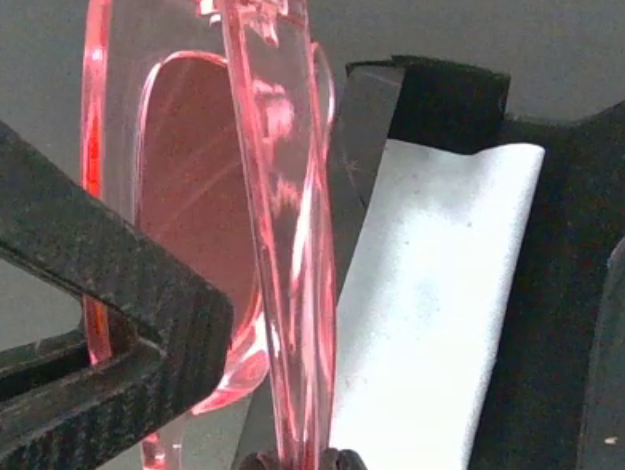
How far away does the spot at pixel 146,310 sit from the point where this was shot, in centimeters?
7.5 centimeters
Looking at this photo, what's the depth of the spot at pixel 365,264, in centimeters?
20.3 centimeters
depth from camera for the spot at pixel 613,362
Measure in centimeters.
18.4 centimeters
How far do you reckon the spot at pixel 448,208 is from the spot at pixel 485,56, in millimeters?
57 millimeters
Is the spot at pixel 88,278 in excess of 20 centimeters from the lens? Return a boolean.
false
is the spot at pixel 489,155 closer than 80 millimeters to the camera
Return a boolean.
false
